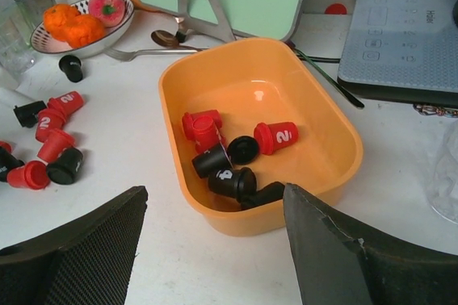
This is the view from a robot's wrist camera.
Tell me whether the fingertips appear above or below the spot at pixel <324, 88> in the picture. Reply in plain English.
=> In the picture, the fingertips are below the spot at pixel <324, 88>.
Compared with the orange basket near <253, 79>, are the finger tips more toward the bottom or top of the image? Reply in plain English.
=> The finger tips are nearer the bottom of the image than the orange basket near <253, 79>.
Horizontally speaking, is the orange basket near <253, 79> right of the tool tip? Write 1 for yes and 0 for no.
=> 1
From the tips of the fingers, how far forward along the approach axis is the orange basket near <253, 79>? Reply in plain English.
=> About 0.279 meters, forward only.
